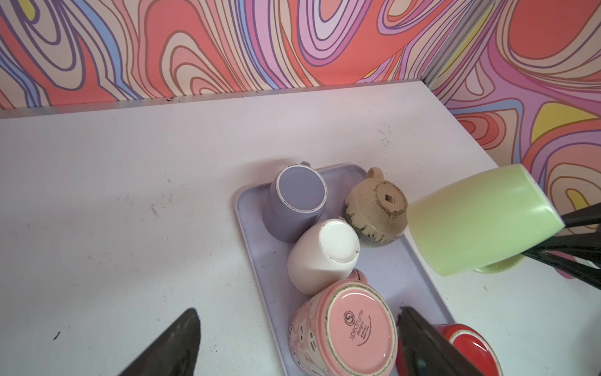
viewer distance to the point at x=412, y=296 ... 38 cm.
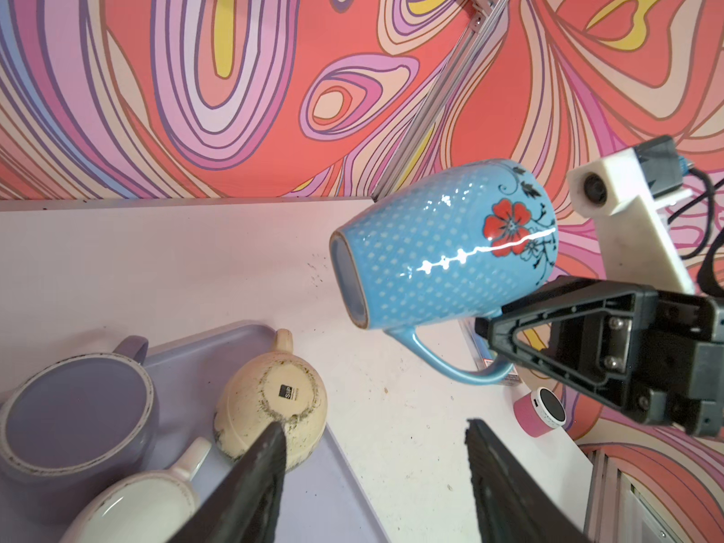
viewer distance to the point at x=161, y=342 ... 34 cm.
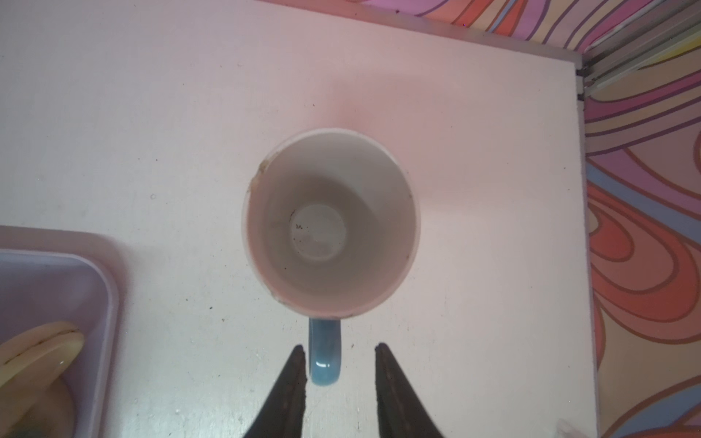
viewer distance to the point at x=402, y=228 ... 12 cm.
